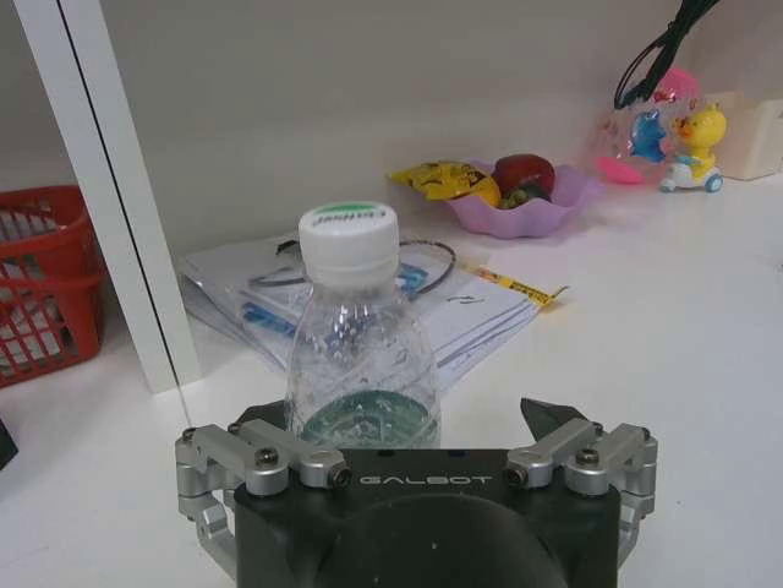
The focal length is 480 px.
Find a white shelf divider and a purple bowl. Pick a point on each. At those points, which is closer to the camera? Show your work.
White shelf divider: pixel (111, 197), depth ≈ 29.0 cm
Purple bowl: pixel (520, 202), depth ≈ 57.1 cm
Compare the depths: 29.0 < 57.1
Closer to the camera: white shelf divider
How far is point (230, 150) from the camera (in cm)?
54.1
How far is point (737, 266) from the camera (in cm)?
51.2
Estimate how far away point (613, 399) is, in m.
0.332
